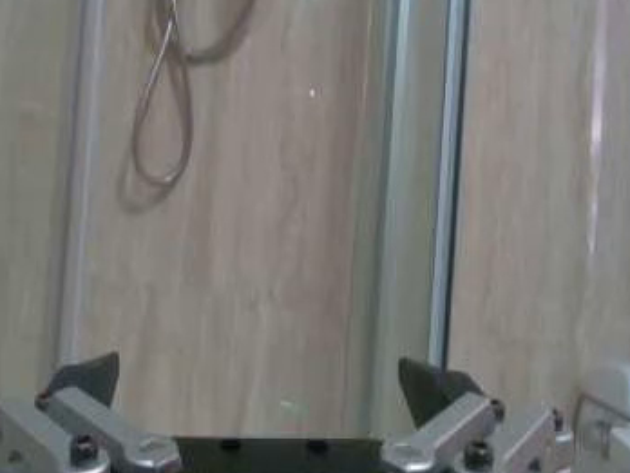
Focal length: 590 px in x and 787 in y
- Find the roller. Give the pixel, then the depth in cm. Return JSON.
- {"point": null, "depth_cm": null}
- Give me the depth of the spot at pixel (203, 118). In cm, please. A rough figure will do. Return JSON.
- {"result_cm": 105}
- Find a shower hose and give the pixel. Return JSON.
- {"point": [169, 44]}
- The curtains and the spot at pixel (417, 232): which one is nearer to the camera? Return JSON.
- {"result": null}
